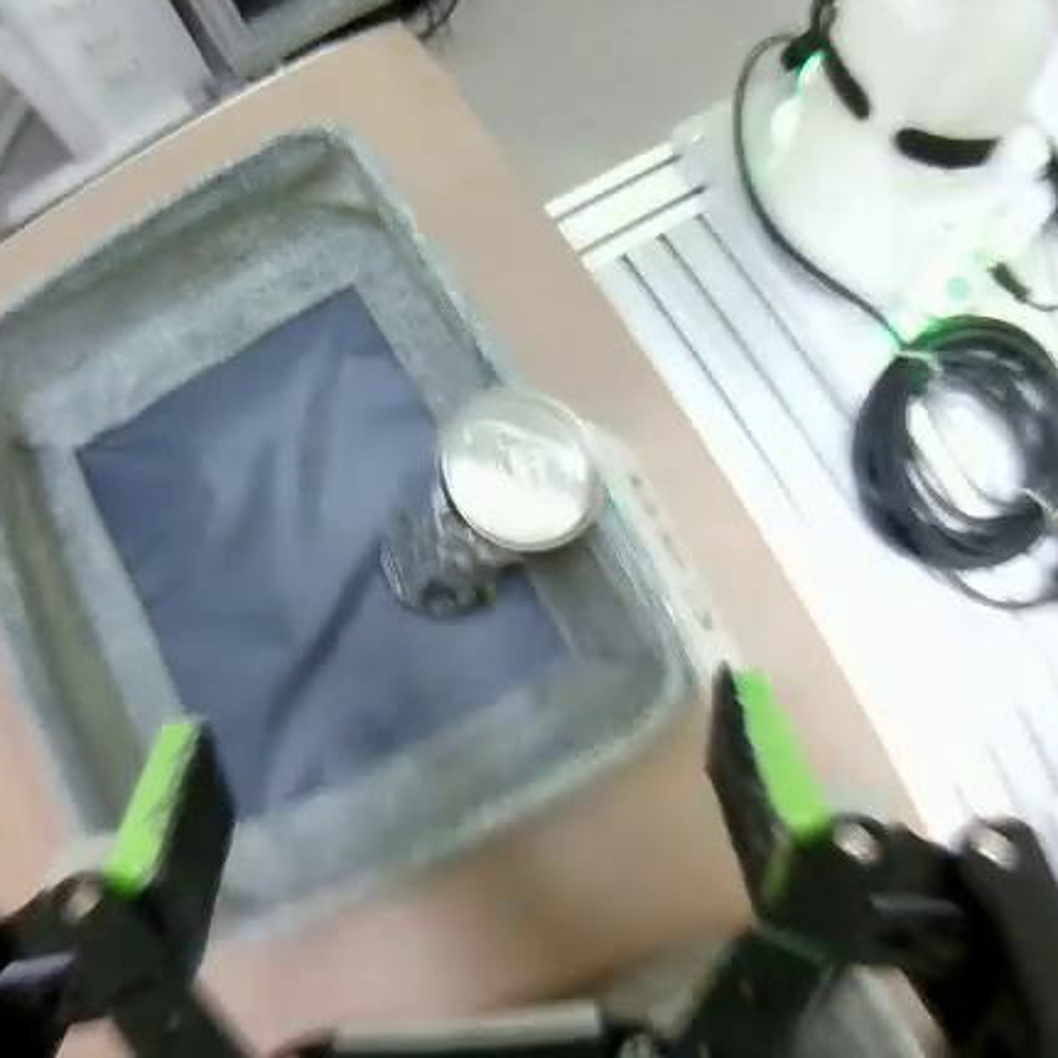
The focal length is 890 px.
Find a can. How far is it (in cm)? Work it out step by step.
Location: (511, 494)
Edges: (440, 443), (523, 557)
Size in pixels = √((523 - 440)² + (557 - 443)²) = 141 px
Real size ≈ 4.1 cm
Distance = focal length × real size / size in pixels = 890 × 4.1 / 141 = 25.9 cm
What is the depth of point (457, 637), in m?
0.368
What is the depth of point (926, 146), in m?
0.361
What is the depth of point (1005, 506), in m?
0.449
